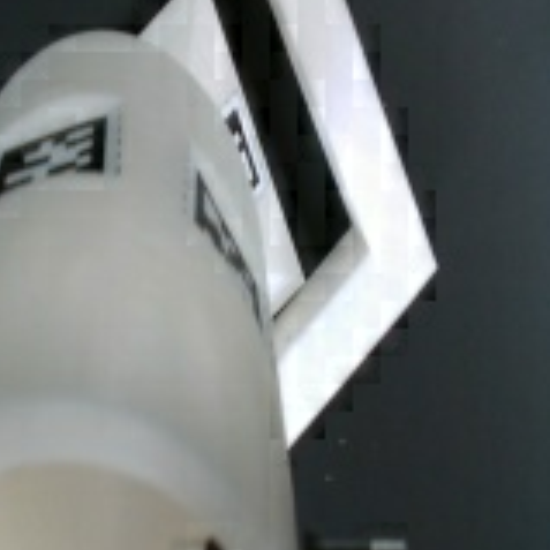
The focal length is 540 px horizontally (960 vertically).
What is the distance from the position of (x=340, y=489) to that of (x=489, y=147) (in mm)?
110

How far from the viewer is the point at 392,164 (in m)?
0.215

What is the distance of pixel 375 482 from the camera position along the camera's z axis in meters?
0.263

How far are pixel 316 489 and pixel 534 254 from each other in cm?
11.7

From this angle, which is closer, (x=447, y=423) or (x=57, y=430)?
(x=57, y=430)

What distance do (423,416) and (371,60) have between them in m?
0.097

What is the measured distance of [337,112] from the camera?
0.210m

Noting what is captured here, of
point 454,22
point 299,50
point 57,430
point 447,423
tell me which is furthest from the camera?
point 447,423

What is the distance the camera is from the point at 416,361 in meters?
0.257

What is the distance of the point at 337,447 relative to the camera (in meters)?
0.258

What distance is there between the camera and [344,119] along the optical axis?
0.691 ft

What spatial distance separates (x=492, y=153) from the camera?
0.817 ft

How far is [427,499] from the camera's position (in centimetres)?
26.7

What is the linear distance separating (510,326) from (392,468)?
0.066 m

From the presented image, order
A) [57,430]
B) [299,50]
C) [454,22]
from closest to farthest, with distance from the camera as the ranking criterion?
[57,430]
[299,50]
[454,22]

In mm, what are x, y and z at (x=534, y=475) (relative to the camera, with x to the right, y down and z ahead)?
(126, 55, 272)

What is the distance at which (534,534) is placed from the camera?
277 millimetres

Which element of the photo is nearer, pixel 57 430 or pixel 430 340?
pixel 57 430

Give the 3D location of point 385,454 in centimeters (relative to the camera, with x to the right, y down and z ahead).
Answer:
(5.2, 4.8, 26.2)

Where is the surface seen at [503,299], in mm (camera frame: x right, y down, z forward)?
(105, 6, 258)

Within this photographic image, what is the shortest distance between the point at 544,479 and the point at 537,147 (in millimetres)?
92

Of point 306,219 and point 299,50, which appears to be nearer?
point 299,50

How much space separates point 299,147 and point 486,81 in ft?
0.273
